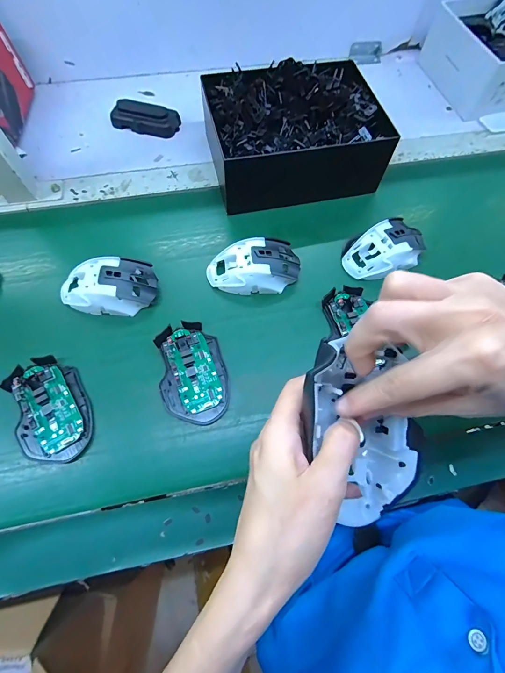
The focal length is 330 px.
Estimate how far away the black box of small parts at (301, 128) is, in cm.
47.4
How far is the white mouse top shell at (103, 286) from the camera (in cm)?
39.6
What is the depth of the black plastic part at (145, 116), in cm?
53.2
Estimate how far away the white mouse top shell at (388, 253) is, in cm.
42.7
